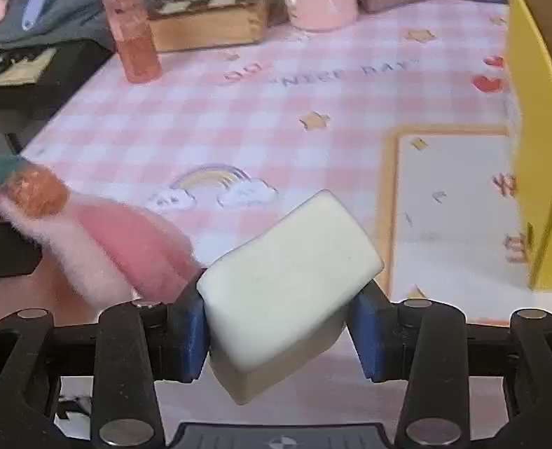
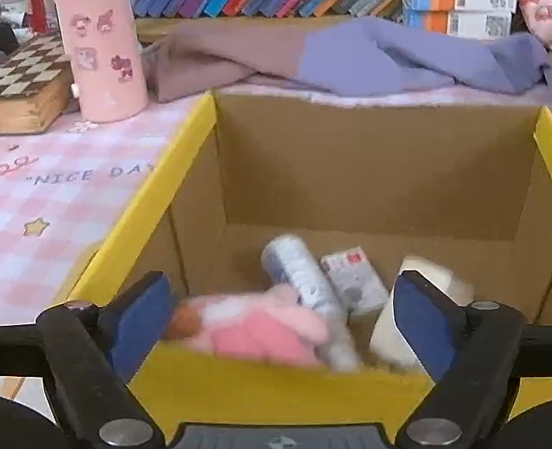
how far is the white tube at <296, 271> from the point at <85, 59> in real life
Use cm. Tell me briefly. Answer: ~36.3 centimetres
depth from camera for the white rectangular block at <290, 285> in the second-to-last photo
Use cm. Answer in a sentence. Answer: It's 12.4 centimetres away.
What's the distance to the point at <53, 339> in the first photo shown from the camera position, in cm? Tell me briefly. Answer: Somewhere near 8.7 centimetres.
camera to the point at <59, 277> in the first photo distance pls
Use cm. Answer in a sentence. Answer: Its depth is about 16.4 centimetres.
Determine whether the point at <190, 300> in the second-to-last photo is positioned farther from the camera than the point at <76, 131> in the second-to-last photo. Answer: No
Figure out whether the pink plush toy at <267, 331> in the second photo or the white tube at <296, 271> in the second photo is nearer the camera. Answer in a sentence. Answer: The closer one is the pink plush toy.
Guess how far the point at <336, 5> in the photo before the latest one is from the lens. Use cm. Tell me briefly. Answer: Roughly 56.7 centimetres from the viewpoint.
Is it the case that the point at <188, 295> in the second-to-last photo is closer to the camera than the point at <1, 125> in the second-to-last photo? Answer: Yes
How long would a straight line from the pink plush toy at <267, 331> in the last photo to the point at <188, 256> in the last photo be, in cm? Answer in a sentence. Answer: It's about 8.8 centimetres.
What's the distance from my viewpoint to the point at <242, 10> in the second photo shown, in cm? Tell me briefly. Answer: Estimated at 72.0 centimetres.
